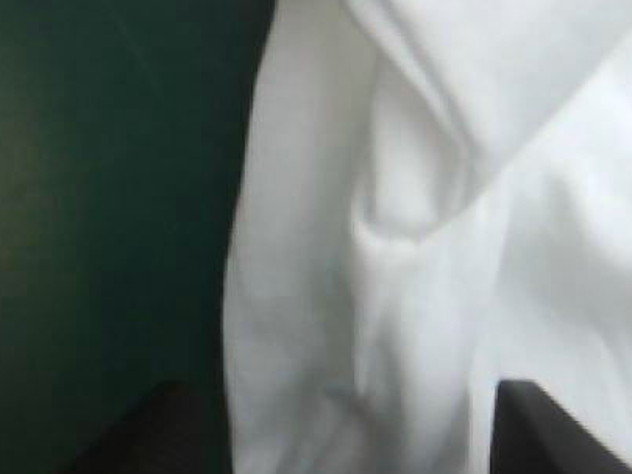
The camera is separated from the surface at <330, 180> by thirteen centimetres.
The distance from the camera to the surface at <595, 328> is fourteen centimetres.
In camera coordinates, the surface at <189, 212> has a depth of fourteen centimetres.
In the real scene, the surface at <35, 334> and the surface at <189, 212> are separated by four centimetres, point to point.
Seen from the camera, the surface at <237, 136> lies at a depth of fourteen centimetres.
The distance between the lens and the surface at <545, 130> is thirteen centimetres.
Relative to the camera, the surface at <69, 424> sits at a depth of fifteen centimetres.
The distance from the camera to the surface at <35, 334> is fourteen centimetres.
